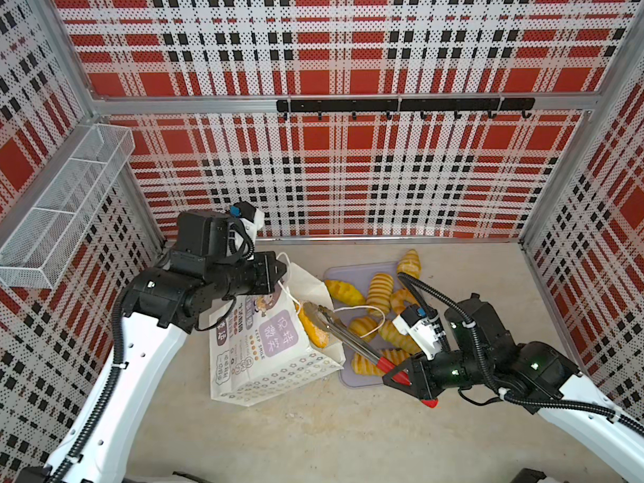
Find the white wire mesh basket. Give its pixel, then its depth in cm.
(37, 253), 69.3 cm
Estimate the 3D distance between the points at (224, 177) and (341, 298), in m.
0.476
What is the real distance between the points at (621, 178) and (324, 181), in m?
0.722
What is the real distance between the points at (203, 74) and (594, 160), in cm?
96.2
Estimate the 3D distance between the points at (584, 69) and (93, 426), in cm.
112.5
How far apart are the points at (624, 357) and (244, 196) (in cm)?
104.7
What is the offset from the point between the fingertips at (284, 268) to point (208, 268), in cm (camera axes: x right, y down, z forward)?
-8.8, 0.4, -16.1
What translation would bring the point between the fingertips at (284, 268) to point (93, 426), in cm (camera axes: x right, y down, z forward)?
-16.2, 16.9, -30.1
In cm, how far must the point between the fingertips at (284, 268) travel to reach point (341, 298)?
39.3
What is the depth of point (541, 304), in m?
1.073
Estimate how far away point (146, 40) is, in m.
0.819
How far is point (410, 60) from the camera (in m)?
0.855
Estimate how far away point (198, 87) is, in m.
0.901
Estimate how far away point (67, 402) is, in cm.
84.1
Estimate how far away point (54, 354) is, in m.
0.801
